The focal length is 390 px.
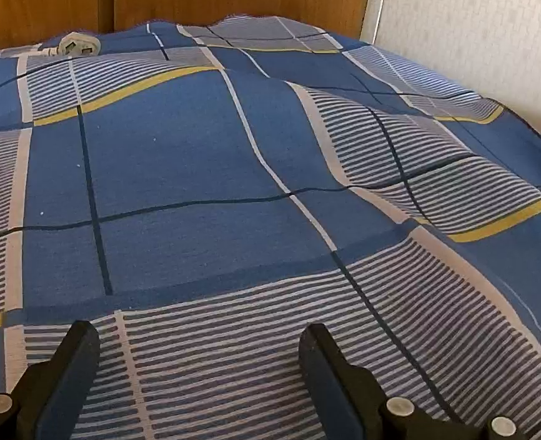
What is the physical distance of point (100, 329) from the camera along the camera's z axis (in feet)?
0.371

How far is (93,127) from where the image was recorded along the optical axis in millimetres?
209

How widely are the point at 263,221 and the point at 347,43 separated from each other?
0.349 meters

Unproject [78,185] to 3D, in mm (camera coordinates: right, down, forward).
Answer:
(-91, -17, 168)

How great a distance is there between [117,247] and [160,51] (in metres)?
0.260

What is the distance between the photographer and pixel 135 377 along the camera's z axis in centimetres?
10.3

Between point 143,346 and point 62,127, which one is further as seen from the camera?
point 62,127

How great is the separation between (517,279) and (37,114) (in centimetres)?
30.2

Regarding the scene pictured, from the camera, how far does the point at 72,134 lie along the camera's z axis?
7.92 inches

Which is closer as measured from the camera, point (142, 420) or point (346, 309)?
point (142, 420)

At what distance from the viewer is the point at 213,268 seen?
5.69 inches

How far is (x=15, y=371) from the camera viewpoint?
92 mm

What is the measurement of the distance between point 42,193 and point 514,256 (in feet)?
0.816

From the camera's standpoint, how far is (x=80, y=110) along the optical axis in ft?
0.707

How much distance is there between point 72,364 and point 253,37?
1.376 feet

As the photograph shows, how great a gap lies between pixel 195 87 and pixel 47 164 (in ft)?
0.322

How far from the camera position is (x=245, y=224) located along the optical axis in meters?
0.168

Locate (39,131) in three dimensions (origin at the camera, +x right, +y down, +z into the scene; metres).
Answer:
(-0.138, -0.055, 0.199)

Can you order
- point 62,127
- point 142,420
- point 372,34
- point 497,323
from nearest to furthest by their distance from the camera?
point 142,420
point 497,323
point 62,127
point 372,34

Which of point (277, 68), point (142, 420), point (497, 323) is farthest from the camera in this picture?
point (277, 68)

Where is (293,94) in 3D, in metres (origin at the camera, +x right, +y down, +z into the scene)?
(0.015, -0.074, 0.222)

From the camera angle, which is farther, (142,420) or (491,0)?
(491,0)

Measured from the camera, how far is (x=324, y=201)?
0.191m
